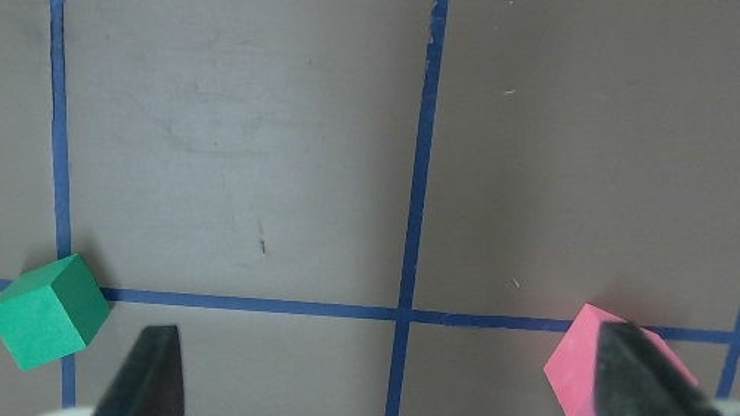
For the green cube @ [49, 314], the stationary target, which direction must the pink cube @ [570, 366] be moved horizontally in the image? Return JSON. -> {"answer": "left"}
Does moving the gripper forward 40 cm result in the fingertips passing the pink cube @ [570, 366]? Return JSON. -> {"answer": true}
